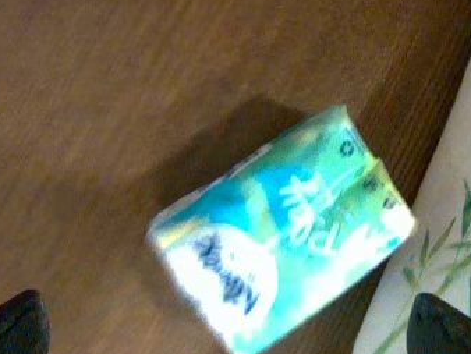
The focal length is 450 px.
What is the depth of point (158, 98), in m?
0.184
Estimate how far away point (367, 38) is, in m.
0.189
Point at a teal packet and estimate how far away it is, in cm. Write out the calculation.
Location: (268, 241)
Edges: (187, 298), (384, 168)
Size in pixels = sqrt((384 - 187)^2 + (298 - 168)^2) = 236 px
Physical size: about 7.7 cm
Depth = focal length * physical size / size in pixels = 450 * 7.7 / 236 = 14.7 cm
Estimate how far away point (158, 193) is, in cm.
18.0
